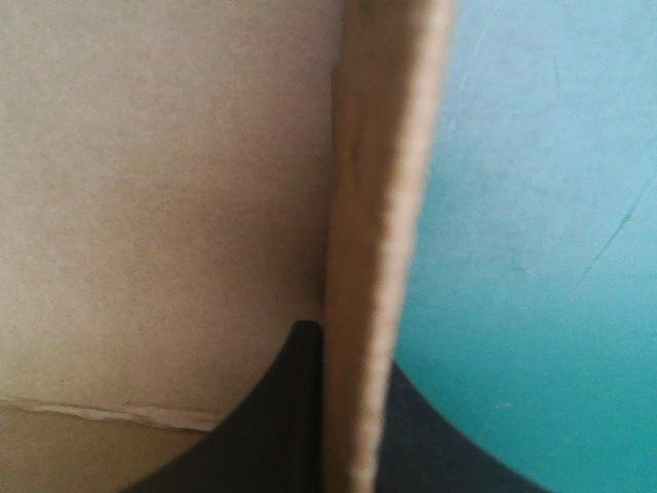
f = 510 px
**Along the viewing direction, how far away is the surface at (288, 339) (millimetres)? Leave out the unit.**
106

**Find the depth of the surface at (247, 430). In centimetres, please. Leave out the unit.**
7

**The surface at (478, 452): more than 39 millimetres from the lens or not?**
yes

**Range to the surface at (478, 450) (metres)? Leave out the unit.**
0.07

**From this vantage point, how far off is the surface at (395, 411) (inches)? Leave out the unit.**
3

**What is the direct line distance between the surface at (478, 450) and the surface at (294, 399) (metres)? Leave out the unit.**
0.03

